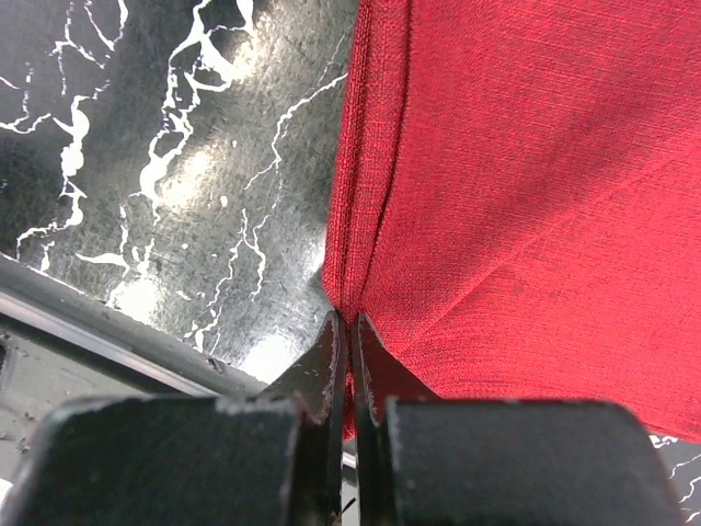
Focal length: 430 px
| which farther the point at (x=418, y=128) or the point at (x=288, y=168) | the point at (x=288, y=168) |
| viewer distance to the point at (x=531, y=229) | 157 millimeters |
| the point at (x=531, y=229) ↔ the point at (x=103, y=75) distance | 172 millimeters |
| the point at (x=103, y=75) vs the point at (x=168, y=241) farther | the point at (x=168, y=241) |
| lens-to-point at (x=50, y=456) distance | 31 millimeters |
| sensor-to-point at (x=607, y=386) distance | 200 millimeters |
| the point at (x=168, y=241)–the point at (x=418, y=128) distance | 123 millimeters |
